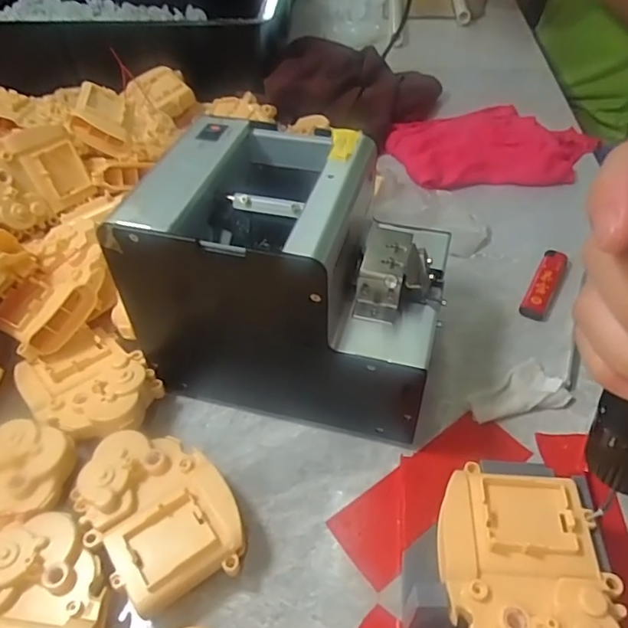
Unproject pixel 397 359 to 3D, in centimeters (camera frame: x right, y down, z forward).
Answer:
(4.6, 2.5, 29.4)

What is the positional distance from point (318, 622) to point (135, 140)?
43.9cm

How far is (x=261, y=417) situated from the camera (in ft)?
1.197

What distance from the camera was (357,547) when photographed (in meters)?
0.304

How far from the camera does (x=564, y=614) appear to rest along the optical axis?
220 millimetres

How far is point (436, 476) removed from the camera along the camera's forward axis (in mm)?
327

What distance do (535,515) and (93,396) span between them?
261 millimetres

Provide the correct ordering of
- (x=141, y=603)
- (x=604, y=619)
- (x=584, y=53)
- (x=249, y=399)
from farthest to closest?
(x=584, y=53) → (x=249, y=399) → (x=141, y=603) → (x=604, y=619)

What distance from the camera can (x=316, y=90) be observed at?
591 mm

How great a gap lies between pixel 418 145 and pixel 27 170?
37.6cm

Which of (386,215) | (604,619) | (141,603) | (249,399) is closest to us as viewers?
(604,619)

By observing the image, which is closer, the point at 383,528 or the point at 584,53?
the point at 383,528

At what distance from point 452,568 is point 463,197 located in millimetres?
374

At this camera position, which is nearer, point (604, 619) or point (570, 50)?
point (604, 619)

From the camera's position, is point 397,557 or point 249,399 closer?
point 397,557

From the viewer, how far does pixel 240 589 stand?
0.290 metres

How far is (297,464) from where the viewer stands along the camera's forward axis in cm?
34.1

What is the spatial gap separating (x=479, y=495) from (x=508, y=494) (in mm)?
15

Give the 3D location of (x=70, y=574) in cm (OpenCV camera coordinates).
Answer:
(-12.2, 13.1, 26.9)

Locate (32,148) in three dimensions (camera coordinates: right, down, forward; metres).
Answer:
(-0.231, -0.136, 0.441)

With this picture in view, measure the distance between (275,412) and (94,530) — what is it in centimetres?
12.8

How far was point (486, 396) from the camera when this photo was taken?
0.365m

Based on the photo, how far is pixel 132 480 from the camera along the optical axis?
0.300 metres
